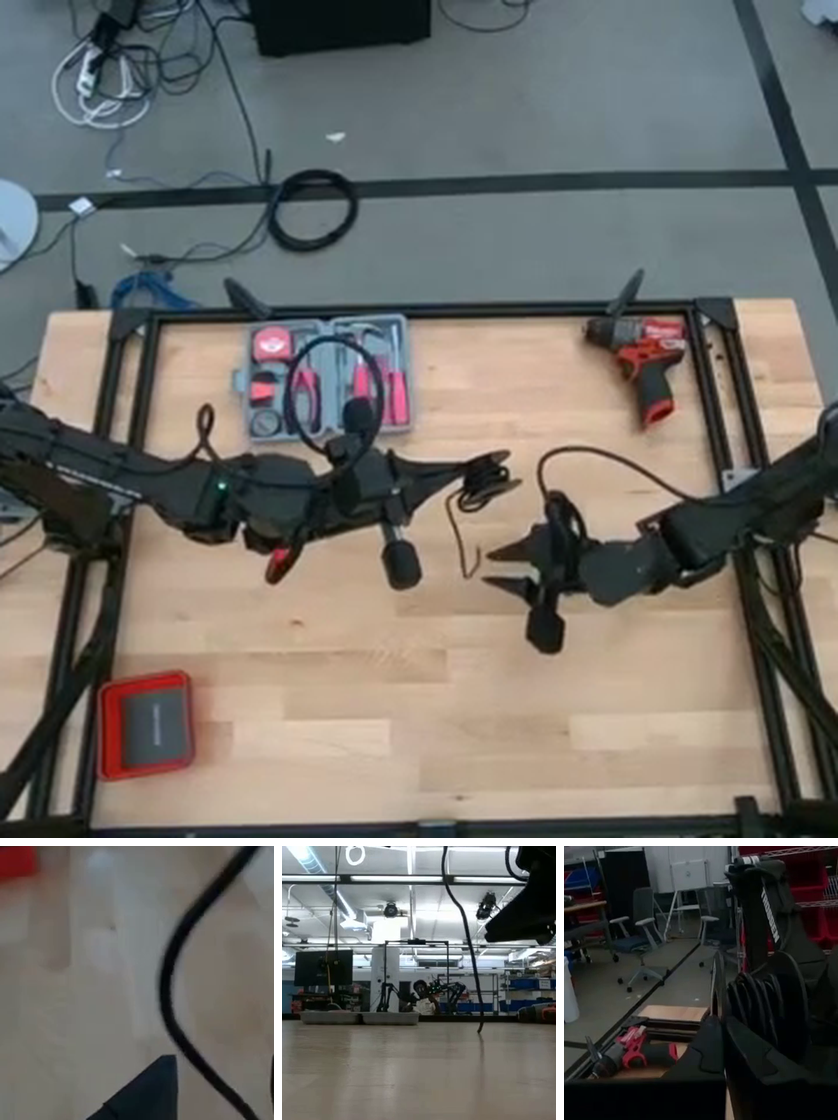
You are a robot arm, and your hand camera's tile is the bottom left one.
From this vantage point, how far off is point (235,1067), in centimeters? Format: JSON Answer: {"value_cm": 24.3}
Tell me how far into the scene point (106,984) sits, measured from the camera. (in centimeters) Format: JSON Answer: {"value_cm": 32.0}
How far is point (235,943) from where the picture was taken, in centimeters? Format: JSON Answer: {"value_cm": 32.7}
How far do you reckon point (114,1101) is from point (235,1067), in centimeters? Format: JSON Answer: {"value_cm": 18.2}
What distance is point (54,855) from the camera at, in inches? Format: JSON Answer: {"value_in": 19.7}
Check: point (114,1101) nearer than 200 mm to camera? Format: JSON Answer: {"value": true}
